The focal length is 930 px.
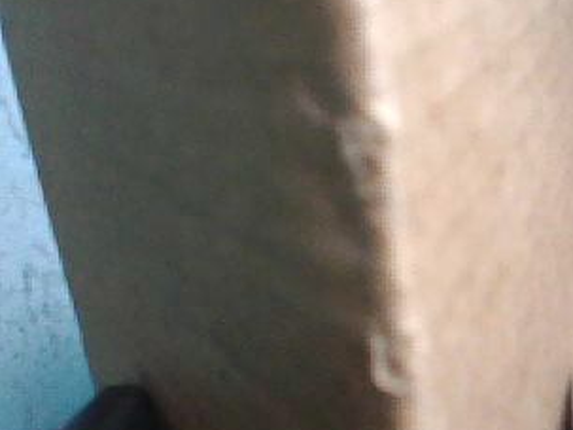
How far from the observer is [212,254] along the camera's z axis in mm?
91

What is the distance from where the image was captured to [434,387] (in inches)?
3.00

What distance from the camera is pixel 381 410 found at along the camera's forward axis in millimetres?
75

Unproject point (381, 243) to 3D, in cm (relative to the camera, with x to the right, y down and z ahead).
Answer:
(0.7, 0.2, 7.0)

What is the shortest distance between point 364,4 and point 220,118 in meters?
0.021

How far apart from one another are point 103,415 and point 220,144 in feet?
0.132

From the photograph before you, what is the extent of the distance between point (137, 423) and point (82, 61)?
42 millimetres

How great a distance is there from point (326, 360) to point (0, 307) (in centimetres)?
28.9

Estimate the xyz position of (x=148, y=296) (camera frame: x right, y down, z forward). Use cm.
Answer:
(-1.6, 0.9, 10.9)

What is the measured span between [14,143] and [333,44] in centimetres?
32.1

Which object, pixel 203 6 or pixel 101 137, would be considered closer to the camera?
pixel 203 6

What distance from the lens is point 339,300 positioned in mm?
75

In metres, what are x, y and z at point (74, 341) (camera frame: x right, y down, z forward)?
(-0.077, 0.047, 0.352)

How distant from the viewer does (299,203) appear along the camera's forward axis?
0.247ft

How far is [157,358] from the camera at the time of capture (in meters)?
0.113

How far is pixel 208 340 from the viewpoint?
3.85 inches

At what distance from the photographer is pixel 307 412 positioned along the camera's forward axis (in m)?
0.084

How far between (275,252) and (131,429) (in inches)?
1.49

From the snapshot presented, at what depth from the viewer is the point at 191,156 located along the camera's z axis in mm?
88
